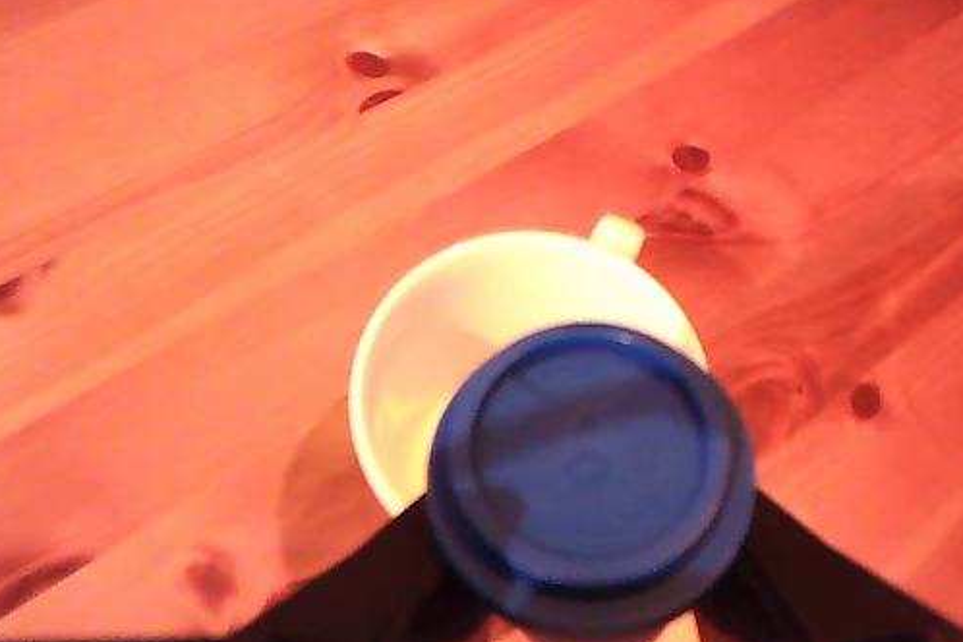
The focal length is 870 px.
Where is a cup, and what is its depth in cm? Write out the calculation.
Location: (499, 287)
Edges: (350, 416), (646, 273)
Apparent size = √((646 - 350)² + (416 - 273)²) = 329 px
Real size ≈ 7.7 cm
Depth = focal length × real size / apparent size = 870 × 7.7 / 329 = 20.4 cm
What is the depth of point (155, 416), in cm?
25.9
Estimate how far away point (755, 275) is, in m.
0.314
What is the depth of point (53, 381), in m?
0.259
